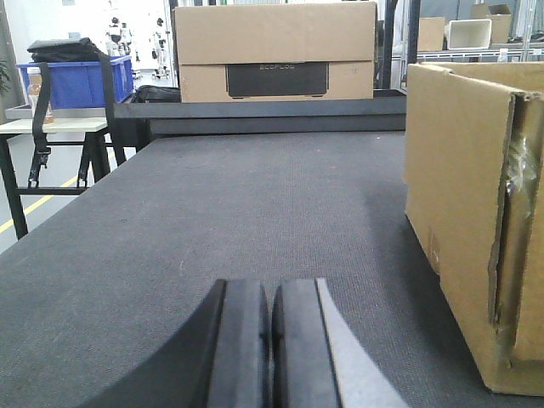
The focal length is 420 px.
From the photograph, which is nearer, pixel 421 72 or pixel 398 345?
pixel 398 345

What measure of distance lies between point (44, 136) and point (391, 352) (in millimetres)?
1302

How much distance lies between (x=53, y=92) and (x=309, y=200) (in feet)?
3.76

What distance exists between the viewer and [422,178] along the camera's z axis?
17.26 inches

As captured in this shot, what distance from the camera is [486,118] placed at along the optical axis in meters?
0.26

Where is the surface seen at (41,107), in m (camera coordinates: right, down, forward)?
(-0.702, -0.250, 1.359)

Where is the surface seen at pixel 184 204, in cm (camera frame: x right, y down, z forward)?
(-11.0, 2.8, 61.4)

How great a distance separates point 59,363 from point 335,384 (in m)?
0.32

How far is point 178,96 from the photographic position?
1.35 m

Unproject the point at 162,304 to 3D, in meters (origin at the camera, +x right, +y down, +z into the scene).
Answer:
(-0.088, 0.109, 0.383)

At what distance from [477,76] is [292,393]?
49.9cm

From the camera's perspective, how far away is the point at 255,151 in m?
0.88

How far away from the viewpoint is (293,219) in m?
0.55

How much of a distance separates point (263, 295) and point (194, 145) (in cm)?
87.1

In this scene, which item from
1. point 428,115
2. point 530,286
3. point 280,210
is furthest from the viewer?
point 280,210

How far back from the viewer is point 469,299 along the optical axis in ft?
1.00

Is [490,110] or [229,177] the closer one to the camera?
[490,110]

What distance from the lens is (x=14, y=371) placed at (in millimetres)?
312

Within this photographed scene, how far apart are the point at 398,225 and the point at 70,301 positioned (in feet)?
1.23

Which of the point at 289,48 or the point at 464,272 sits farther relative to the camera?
the point at 289,48

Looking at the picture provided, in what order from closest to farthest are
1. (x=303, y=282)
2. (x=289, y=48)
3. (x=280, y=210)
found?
1. (x=303, y=282)
2. (x=280, y=210)
3. (x=289, y=48)

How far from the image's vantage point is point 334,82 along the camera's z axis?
0.97m

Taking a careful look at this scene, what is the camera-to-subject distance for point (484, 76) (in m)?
0.47
